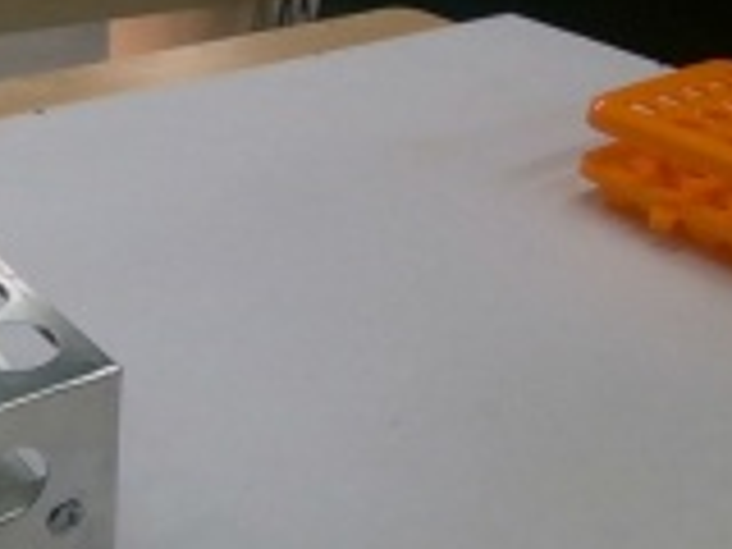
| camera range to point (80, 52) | 247 cm |
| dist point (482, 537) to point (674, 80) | 30 cm |
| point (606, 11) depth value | 146 cm |
